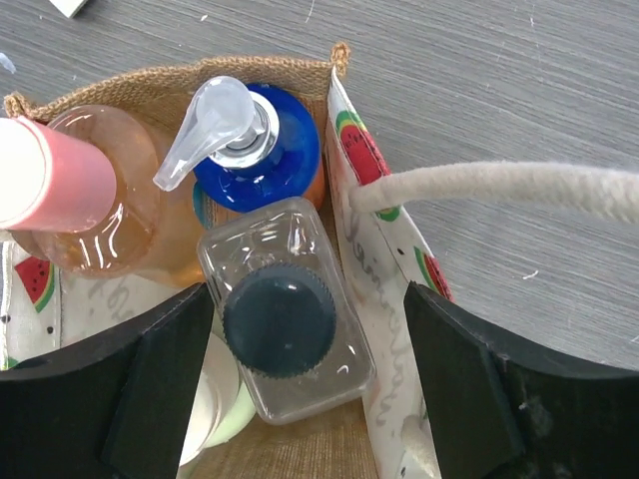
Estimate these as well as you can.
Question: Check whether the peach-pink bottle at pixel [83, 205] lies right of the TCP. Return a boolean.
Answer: False

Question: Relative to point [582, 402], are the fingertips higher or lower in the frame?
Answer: Higher

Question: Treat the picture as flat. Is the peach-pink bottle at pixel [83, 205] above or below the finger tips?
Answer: Above

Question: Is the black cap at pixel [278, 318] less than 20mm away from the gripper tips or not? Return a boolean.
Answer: False

